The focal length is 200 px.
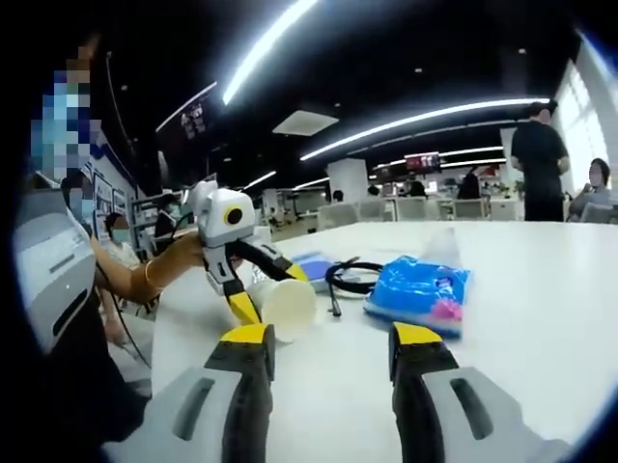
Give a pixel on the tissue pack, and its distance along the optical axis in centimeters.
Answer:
(420, 291), 19.7 centimeters

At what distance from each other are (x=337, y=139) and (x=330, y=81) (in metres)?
2.029

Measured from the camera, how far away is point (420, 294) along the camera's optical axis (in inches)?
7.70

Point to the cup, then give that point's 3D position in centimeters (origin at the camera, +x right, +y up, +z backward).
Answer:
[285, 304], at (-4.8, -7.8, -21.9)

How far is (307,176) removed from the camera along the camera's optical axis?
17.160 feet

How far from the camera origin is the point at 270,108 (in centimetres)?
303.6

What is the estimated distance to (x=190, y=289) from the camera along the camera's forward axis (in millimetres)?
418

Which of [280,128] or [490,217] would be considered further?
[280,128]

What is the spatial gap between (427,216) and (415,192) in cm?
58.7

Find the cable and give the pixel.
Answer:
[350,280]

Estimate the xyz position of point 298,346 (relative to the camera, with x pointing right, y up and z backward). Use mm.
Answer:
(-33, -125, -204)

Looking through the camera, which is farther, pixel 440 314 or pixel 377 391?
pixel 440 314

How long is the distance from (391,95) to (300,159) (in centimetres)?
284.3

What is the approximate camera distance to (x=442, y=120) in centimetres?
373.5

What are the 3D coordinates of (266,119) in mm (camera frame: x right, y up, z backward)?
(-1192, 2244, -3355)

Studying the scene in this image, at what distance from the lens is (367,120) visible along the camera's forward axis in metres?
3.922

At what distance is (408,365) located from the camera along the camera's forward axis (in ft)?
0.220

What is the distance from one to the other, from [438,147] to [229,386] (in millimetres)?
5840

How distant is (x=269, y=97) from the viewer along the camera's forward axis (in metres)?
2.712

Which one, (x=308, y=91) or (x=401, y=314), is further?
(x=308, y=91)
